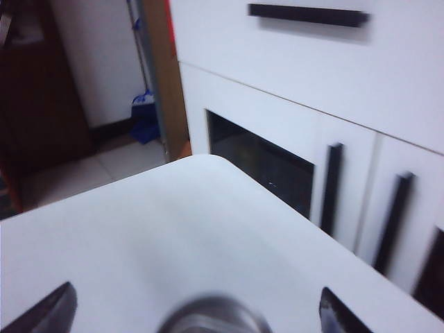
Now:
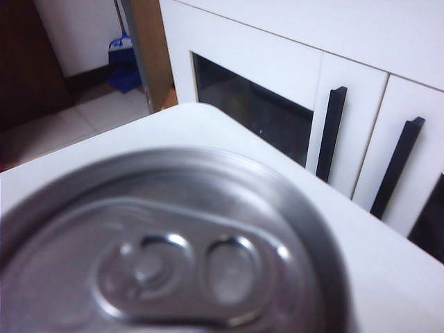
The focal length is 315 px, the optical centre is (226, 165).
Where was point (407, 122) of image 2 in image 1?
[399, 177]
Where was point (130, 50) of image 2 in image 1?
[151, 106]
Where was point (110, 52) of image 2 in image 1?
[133, 107]
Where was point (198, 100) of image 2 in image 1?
[211, 153]
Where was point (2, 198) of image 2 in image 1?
[25, 237]
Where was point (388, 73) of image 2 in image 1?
[377, 132]
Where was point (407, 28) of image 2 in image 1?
[392, 95]
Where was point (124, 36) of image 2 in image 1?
[147, 93]
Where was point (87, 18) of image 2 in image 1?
[115, 76]
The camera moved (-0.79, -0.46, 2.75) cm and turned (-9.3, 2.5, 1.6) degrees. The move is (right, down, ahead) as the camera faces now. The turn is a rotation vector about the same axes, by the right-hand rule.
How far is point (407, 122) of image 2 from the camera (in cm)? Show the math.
Match in image 1: (399, 177)
Lens distortion: small
With the camera's turn undone = (399, 177) rotated by (9.3, -2.5, -1.6) degrees = (382, 121)
Parallax in x = 382 − 407 = -25 px
Pixels from centre = 382 − 226 = 156 px
Depth = (focal length × move right − pixels from centre × move ahead) / parallax = (315 × (-0.79) − 156 × 2.75) / (-25) = (-248.85 − 429) / (-25) = -677.85 / (-25) = 27.1 cm
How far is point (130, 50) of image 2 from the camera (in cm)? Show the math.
Match in image 1: (151, 106)
Lens distortion: small
With the camera's turn undone = (151, 106) rotated by (9.3, -2.5, -1.6) degrees = (130, 52)
Parallax in y = 52 − 50 = 2 px, too small to triangulate
Estimated depth ≈ 209.1 cm
